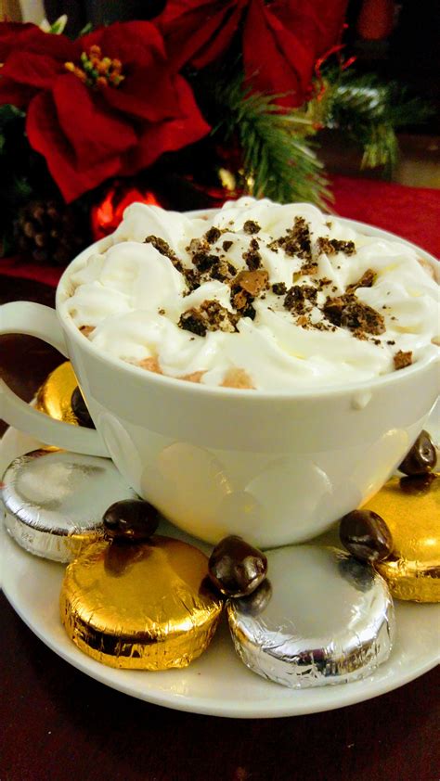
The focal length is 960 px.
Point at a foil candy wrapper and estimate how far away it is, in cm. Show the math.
Position in the image: (315, 620)
Edges: (231, 631), (393, 607)
Size in the image = √((393 − 231)² + (631 − 607)²) = 164 px
Physical size ≈ 4.1 cm
Distance from the camera = focal length × physical size ÷ size in the image = 960 × 4.1 ÷ 164 = 24.0 cm
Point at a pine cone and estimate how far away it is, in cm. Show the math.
Position in the image: (51, 232)
Edges: (14, 227), (90, 237)
Size in the image = √((90 − 14)² + (237 − 227)²) = 77 px
Physical size ≈ 3.4 cm
Distance from the camera = focal length × physical size ÷ size in the image = 960 × 3.4 ÷ 77 = 42.4 cm
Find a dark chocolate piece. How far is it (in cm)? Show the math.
Position in the image: (237, 567)
Edges: (220, 541), (252, 591)
Size in the image = √((252 − 220)² + (591 − 541)²) = 59 px
Physical size ≈ 1.5 cm
Distance from the camera = focal length × physical size ÷ size in the image = 960 × 1.5 ÷ 59 = 24.4 cm
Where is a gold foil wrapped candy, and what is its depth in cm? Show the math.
Position in the image: (140, 603)
Edges: (60, 597), (220, 608)
Size in the image = √((220 − 60)² + (608 − 597)²) = 160 px
Physical size ≈ 4.1 cm
Distance from the camera = focal length × physical size ÷ size in the image = 960 × 4.1 ÷ 160 = 24.6 cm
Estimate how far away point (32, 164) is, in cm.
40.6
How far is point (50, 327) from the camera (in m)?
0.27
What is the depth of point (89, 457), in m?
0.29
